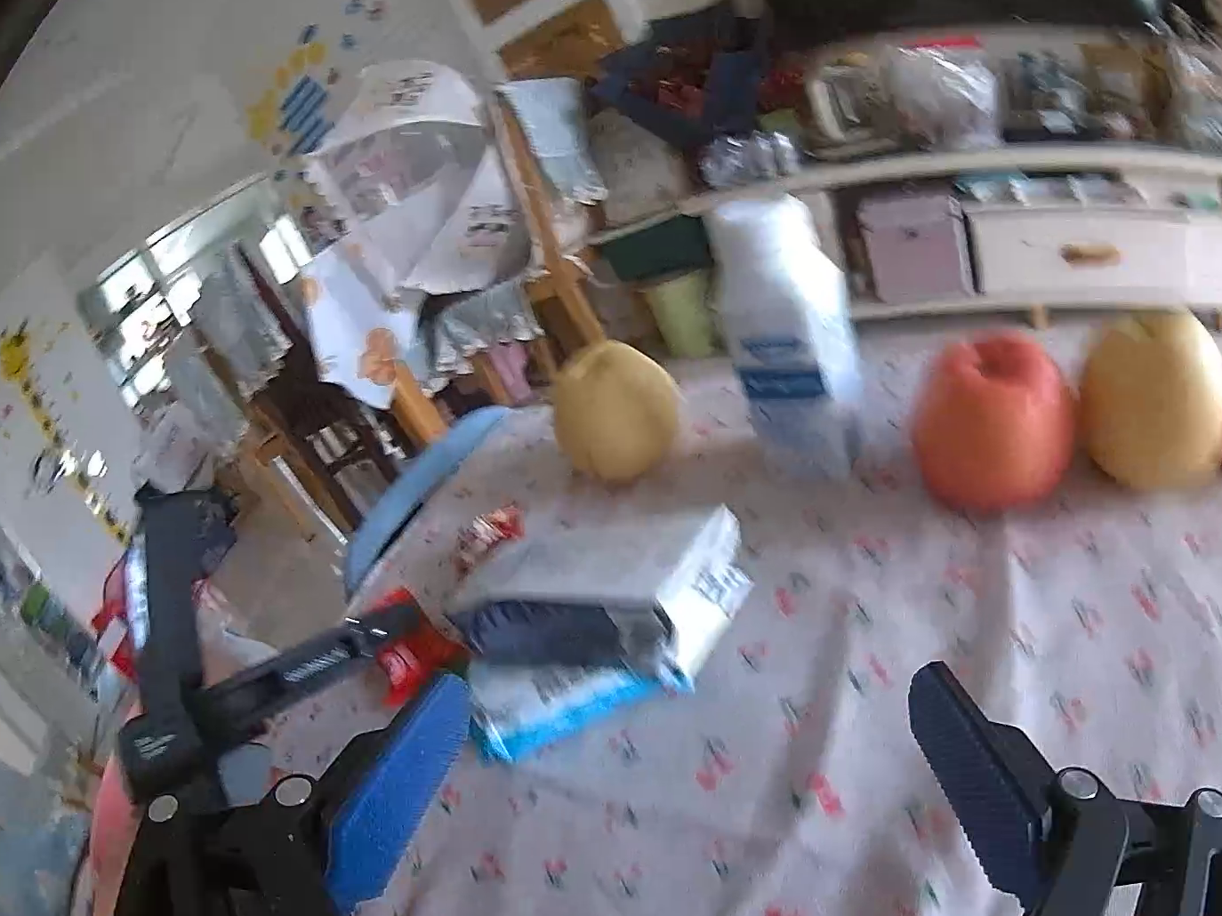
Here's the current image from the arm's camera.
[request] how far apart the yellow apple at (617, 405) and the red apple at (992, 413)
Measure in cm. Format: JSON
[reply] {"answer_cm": 18.9}
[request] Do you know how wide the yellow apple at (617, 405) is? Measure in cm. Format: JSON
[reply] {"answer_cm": 7.6}
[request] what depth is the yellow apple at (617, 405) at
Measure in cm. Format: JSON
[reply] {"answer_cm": 28.9}
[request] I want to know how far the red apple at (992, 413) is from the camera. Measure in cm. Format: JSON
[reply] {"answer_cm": 18.0}
